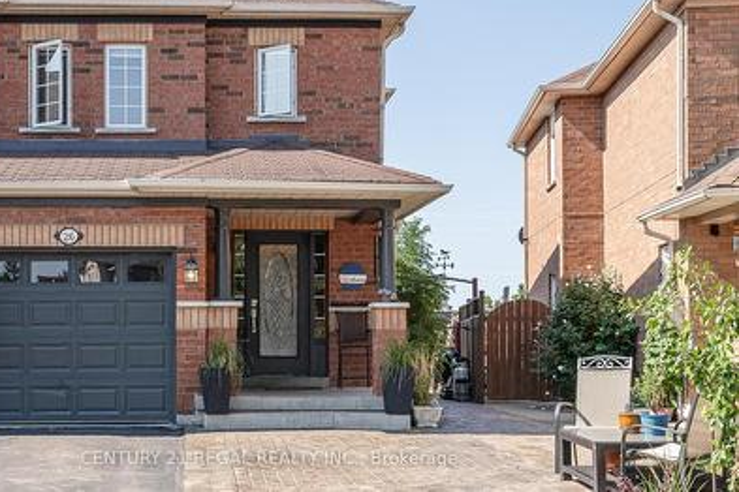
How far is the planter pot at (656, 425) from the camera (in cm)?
1130.5
